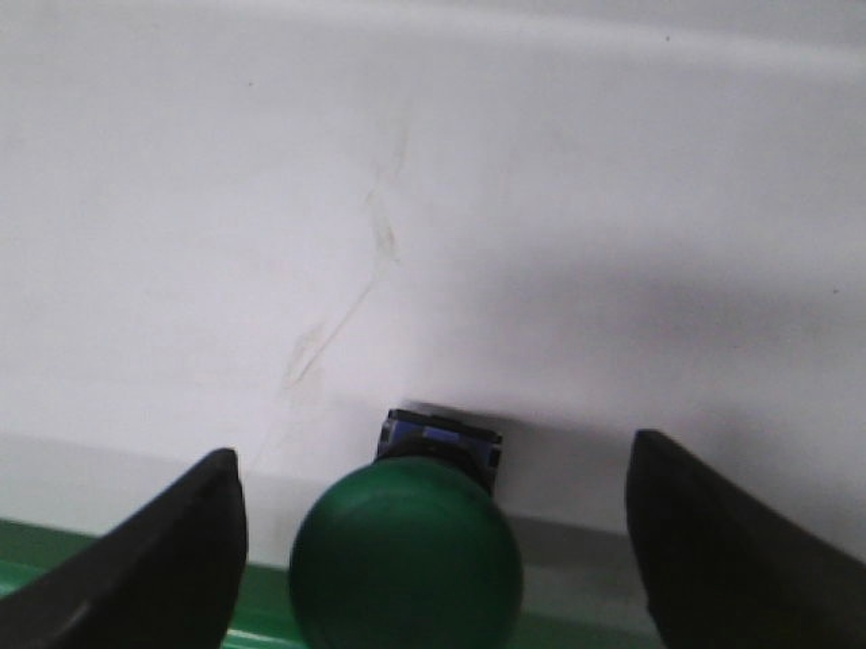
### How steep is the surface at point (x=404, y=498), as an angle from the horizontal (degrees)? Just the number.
13

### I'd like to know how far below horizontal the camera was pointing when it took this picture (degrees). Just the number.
86

